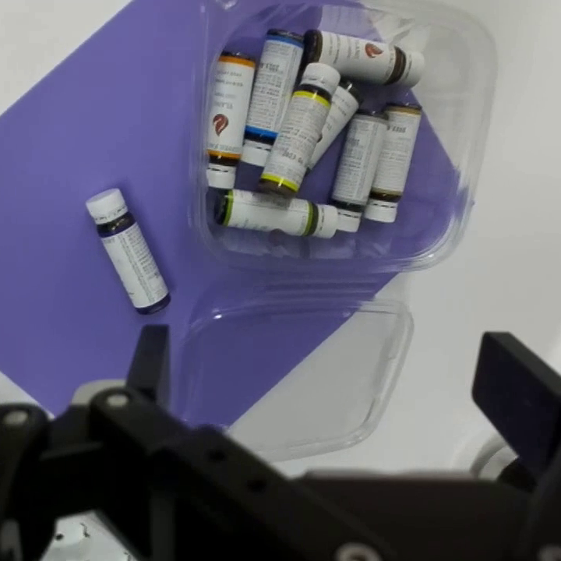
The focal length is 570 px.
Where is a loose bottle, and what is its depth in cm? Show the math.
Position in the image: (132, 257)
Endpoints: (99, 193), (156, 307)
Apparent span = √((156 − 99)² + (307 − 193)²) = 127 px
Actual span ≈ 7.7 cm
Depth = focal length × actual span ÷ apparent span = 570 × 7.7 ÷ 127 = 34.6 cm
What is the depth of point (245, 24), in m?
0.345
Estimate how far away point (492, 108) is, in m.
0.416
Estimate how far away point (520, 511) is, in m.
0.086
